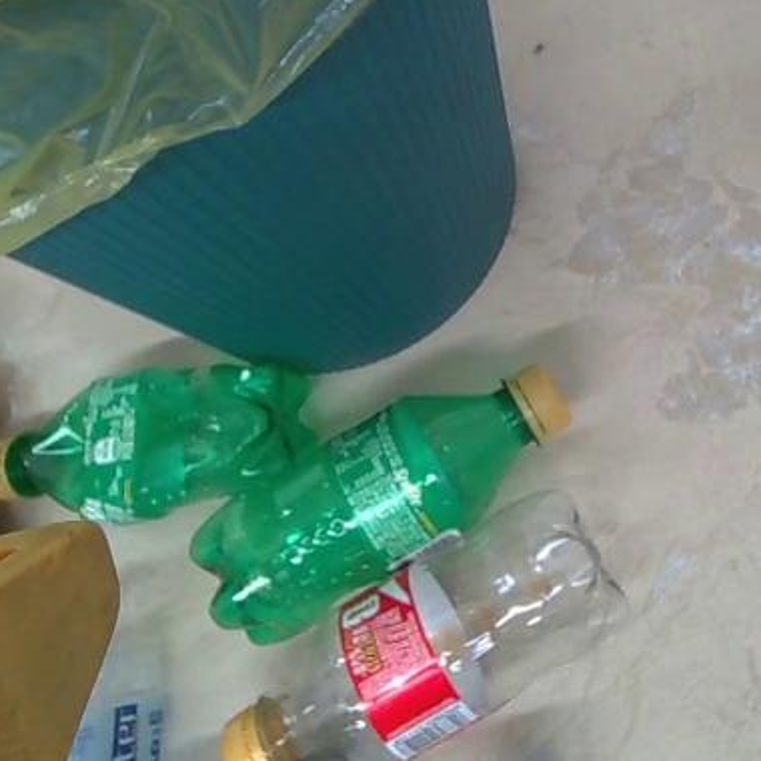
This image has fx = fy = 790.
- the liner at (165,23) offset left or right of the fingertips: Left: 7 cm.
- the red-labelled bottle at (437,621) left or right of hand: Left.
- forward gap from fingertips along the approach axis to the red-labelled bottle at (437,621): 13 cm.
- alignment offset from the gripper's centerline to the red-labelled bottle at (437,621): Left: 2 cm; down: 16 cm.
